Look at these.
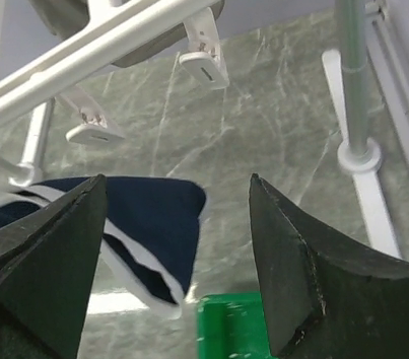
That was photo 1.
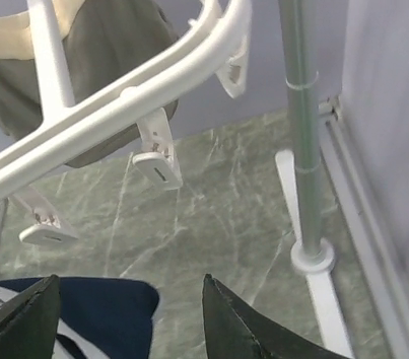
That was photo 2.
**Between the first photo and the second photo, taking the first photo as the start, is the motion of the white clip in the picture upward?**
No

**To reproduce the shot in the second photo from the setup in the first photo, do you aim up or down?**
Up

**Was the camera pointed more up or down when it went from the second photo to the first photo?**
Down

